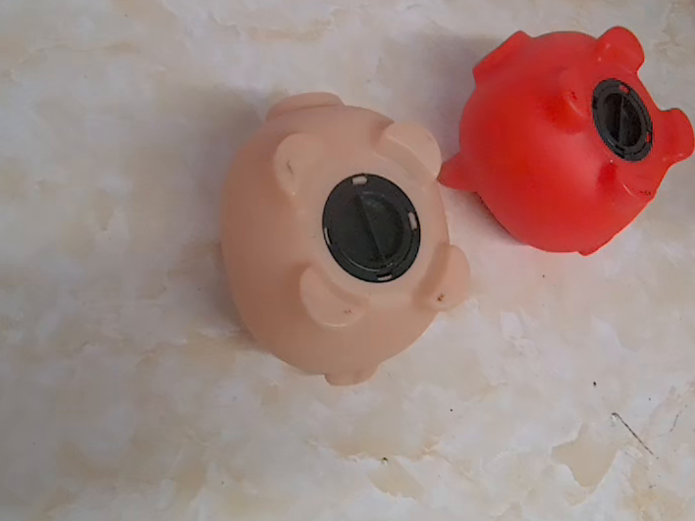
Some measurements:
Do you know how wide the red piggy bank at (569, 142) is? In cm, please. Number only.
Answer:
11.4
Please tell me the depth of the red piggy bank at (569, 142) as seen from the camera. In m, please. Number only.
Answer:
0.329
